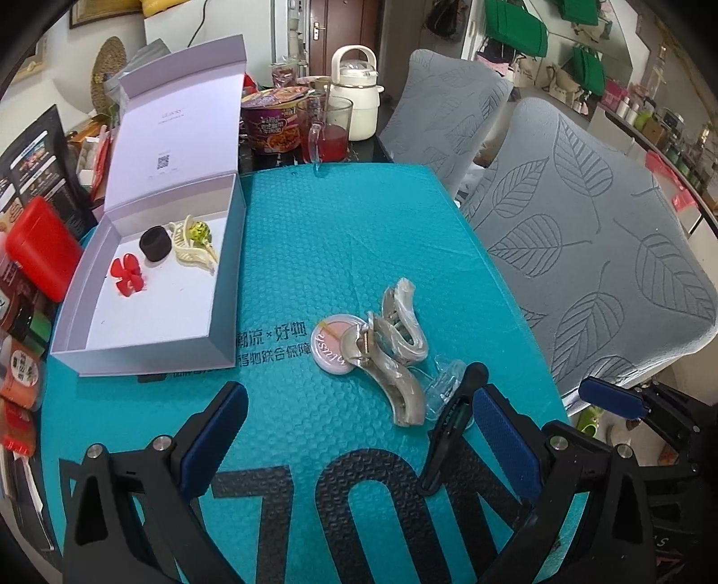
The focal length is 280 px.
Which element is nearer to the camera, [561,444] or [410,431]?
[561,444]

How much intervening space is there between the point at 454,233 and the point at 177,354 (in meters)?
0.327

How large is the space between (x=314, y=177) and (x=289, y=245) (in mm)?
132

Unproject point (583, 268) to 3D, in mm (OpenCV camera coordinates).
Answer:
(311, -49, 283)

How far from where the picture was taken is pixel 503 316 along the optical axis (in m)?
0.263

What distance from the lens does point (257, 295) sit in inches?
10.41

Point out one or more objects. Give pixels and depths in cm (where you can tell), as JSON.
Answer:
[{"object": "red canister", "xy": [40, 246]}, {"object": "black scrunchie", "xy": [155, 242], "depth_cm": 26.3}, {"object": "red flower clip", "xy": [125, 273], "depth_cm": 23.7}, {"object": "pink round compact", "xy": [331, 343], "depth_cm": 23.1}, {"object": "clear clip", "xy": [442, 388]}, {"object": "noodle cup", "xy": [273, 121], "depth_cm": 37.6}]

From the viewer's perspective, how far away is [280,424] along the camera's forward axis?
7.93 inches

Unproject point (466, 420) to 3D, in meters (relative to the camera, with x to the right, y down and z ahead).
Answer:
(0.082, 0.088, 0.185)

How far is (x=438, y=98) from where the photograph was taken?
571mm

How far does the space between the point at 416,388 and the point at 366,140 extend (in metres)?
0.490

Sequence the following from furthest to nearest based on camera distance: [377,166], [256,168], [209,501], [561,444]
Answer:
[256,168] > [377,166] > [209,501] > [561,444]

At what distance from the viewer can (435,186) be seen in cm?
36.6

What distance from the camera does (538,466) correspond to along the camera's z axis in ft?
0.185

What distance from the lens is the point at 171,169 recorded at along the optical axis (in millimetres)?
269

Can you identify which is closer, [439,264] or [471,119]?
[439,264]

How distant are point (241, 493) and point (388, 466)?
0.121 m

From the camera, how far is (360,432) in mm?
203
